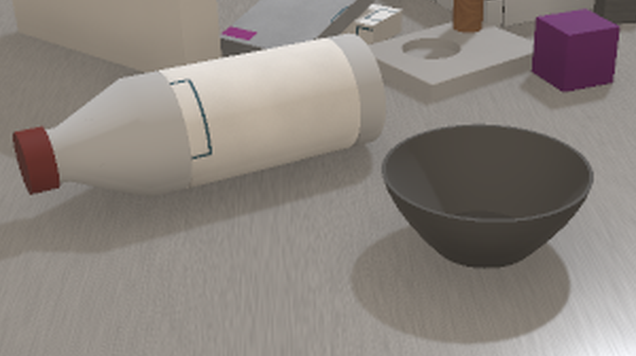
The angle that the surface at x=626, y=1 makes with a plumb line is 1 degree.
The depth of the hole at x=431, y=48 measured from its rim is 0.6 centimeters.
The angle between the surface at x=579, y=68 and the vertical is 0 degrees.
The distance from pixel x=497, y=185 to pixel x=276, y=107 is 11.4 centimeters.
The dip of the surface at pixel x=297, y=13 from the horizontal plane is 14 degrees.
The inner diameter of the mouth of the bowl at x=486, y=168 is 8.9 centimeters.
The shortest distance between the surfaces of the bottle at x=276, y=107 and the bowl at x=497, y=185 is 4.9 centimeters.
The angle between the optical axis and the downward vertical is 62 degrees.
